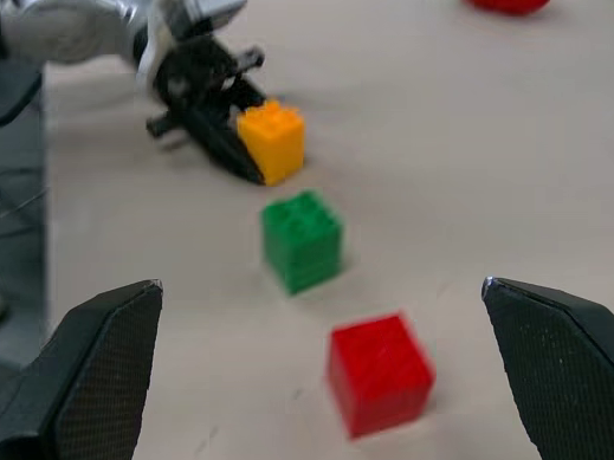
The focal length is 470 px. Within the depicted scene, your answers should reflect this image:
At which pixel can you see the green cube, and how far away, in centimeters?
(302, 238), 21.7 centimeters

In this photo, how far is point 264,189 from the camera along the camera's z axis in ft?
0.976

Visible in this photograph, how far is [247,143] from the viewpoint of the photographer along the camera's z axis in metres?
0.296

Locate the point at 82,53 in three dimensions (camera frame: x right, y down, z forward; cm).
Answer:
(-15.6, -12.3, 32.1)

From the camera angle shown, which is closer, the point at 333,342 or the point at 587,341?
the point at 587,341

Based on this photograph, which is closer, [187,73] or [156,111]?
[187,73]

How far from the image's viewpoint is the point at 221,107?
1.090 ft

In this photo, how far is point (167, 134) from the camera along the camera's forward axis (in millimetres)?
346

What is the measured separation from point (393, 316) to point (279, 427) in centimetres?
6.3

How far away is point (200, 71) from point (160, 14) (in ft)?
0.135

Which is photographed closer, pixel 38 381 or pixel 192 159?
pixel 38 381

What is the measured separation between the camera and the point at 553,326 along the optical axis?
0.079m

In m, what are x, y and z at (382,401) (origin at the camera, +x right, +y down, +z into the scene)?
(0.027, 0.060, 0.165)

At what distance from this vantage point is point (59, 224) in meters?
0.274

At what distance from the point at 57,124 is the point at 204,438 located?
28.7cm

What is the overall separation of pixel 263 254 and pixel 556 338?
18.5 cm

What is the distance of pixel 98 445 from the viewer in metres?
0.064

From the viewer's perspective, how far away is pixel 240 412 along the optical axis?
0.189 m
